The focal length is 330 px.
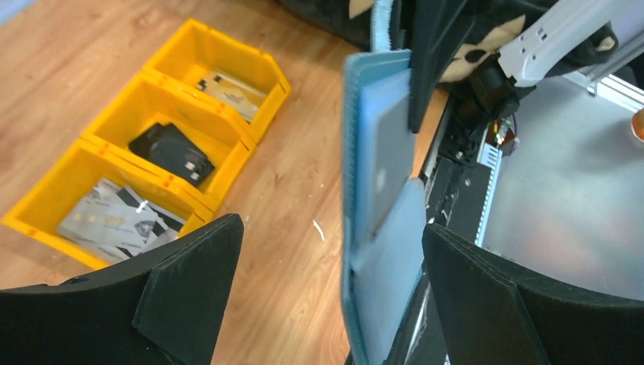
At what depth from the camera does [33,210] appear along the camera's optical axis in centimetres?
36.5

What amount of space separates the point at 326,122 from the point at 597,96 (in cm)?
64.7

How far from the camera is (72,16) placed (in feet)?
1.783

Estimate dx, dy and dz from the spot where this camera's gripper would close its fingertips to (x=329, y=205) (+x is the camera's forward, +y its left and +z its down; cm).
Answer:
(36.1, -0.3, 1.2)

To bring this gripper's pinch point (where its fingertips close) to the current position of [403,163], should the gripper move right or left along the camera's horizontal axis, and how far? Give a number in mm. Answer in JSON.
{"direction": "right", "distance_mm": 40}

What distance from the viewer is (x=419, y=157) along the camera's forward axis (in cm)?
57.7

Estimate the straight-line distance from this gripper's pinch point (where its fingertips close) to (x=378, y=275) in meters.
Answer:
0.034

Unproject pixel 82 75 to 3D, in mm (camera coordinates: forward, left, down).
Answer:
(508, 385, -173)

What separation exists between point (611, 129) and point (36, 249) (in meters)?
1.052

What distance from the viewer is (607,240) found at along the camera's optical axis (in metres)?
0.593

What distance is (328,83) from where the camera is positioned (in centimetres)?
59.8

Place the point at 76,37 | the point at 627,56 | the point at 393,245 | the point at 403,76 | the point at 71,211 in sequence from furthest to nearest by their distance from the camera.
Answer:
the point at 627,56 → the point at 76,37 → the point at 71,211 → the point at 393,245 → the point at 403,76

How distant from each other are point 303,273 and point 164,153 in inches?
10.46

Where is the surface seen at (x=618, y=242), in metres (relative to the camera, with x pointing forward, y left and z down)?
(0.596, -0.535, 0.104)

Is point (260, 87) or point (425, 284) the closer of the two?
point (425, 284)

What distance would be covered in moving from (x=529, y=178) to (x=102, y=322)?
0.691 metres

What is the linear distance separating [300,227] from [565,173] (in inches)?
20.91

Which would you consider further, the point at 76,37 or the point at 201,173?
the point at 76,37

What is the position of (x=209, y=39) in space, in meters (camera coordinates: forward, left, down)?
(0.504, 0.182, -0.226)

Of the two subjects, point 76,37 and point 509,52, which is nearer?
point 509,52

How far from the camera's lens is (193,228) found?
419mm

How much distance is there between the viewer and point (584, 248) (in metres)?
0.575

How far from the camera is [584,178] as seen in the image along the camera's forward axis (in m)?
0.638

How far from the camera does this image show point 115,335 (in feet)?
0.229

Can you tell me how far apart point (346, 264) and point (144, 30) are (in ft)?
2.024

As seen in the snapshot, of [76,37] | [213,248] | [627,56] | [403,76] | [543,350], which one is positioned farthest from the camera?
[627,56]

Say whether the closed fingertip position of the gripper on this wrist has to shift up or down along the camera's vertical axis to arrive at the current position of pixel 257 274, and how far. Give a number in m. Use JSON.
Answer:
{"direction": "down", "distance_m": 0.103}
